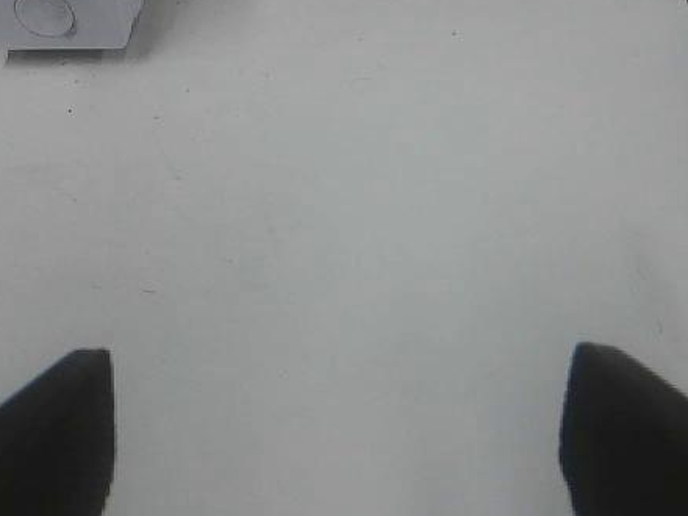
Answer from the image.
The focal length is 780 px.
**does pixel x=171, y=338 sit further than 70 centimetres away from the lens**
nope

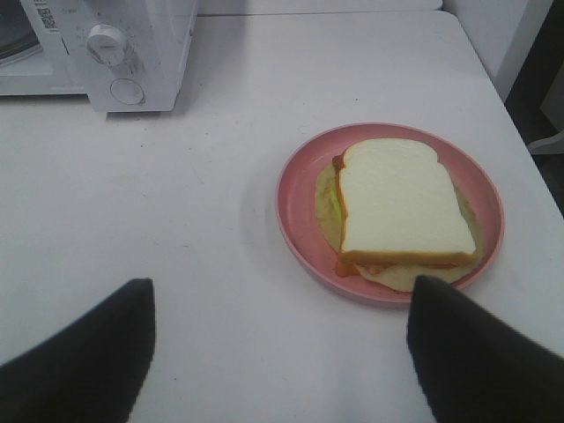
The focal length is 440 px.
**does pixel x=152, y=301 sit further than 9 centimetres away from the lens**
yep

